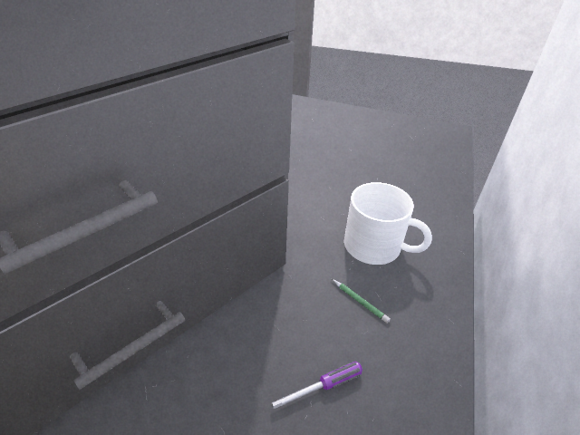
Which one is more in the foreground, pixel x=91, y=283 or the pen near x=362, y=302?
Answer: pixel x=91, y=283
What's the z-distance of the screwdriver near x=325, y=382 from the camera in cm? Number only.
Answer: 45.2
What's the range from the camera to pixel x=387, y=216 in cm? Number only.
Answer: 64.2
Quick one: depth of the mug near x=379, y=234 in cm? Number only.
Answer: 56.4
What distance separates pixel x=105, y=226 from the camera in cm? Number only.
Answer: 30.1
Quick sanity check: pixel x=89, y=374 more than 30 cm out from the camera? Write 1 for yes and 0 for no.
Answer: 1
depth of pixel x=425, y=217
(in cm) Number only.
Answer: 68.5
Report the depth value at pixel x=546, y=227. (in cm) Number only.
Answer: 56.8
